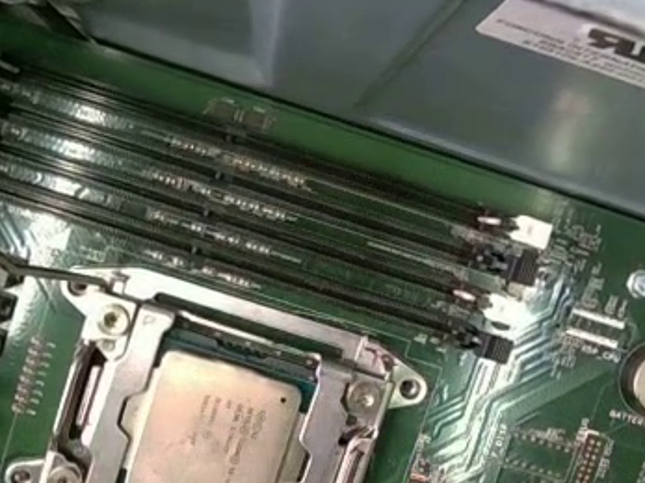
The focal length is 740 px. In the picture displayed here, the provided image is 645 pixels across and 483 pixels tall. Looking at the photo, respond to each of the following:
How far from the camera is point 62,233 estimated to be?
19.3 centimetres

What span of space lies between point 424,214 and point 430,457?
0.067 m

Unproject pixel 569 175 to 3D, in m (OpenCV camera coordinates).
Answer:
(0.059, -0.016, 0.178)

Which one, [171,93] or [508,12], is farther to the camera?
[171,93]

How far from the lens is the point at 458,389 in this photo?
203 mm

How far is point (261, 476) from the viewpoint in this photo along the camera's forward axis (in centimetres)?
19.3

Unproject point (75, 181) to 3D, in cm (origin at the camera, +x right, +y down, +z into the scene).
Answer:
(-6.5, -1.6, 19.2)

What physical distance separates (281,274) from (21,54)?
0.294 feet

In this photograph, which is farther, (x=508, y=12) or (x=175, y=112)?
(x=175, y=112)

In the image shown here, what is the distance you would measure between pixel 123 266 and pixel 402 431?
88mm

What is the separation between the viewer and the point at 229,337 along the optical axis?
0.195m

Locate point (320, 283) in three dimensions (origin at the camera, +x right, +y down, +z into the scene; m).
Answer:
(-0.001, 0.011, 0.197)

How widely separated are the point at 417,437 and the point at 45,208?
11.8cm

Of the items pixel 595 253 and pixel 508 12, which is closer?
pixel 508 12

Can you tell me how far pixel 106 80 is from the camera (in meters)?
0.191

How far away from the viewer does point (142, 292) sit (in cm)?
19.4

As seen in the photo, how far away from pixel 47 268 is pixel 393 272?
91 mm

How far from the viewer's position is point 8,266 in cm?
17.2

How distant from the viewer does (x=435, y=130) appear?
17.9cm

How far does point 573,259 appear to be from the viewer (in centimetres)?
20.4
